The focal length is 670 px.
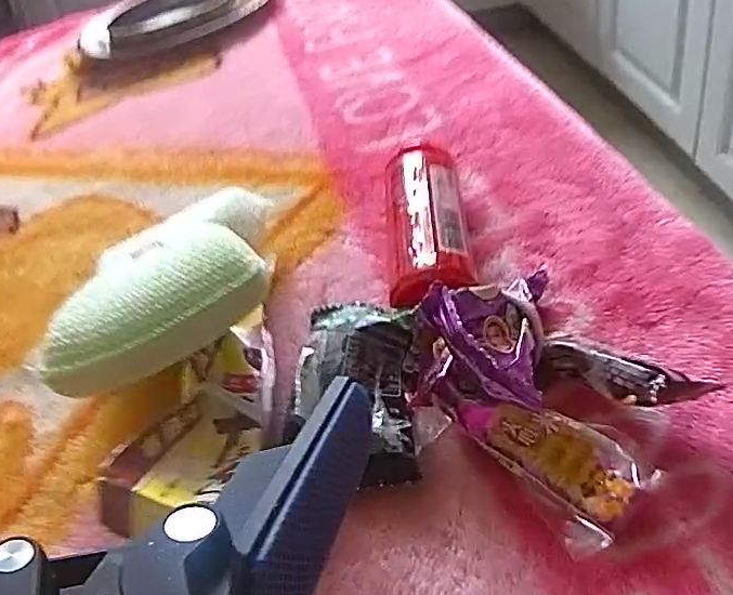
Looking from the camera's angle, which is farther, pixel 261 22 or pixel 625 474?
pixel 261 22

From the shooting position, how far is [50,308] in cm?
31.0

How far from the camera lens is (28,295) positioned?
0.321 metres

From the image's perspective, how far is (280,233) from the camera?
1.039 ft

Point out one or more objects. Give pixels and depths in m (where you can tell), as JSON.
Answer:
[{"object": "red plastic tube", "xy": [428, 212], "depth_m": 0.270}, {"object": "crinkled purple foil wrapper", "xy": [496, 354], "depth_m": 0.205}, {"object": "dark foil wrapper", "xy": [361, 370]}, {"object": "shallow steel dish", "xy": [182, 12]}]

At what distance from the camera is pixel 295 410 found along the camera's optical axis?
0.221m

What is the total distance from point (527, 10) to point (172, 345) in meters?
1.664

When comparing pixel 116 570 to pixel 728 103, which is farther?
pixel 728 103

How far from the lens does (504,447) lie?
206mm

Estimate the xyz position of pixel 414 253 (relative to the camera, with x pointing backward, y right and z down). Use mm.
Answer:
(-253, 18, -17)

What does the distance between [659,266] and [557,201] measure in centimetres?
6.2

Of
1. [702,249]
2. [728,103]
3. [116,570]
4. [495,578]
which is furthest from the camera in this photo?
[728,103]

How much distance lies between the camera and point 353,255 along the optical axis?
0.296 m

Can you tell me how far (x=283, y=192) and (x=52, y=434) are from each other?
0.552 feet

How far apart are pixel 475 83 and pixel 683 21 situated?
2.416 feet

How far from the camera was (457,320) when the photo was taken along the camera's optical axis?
0.203 m

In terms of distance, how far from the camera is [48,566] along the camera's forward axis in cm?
8.3

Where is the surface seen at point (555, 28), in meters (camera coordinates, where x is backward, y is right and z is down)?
(-1.425, 0.425, -0.633)
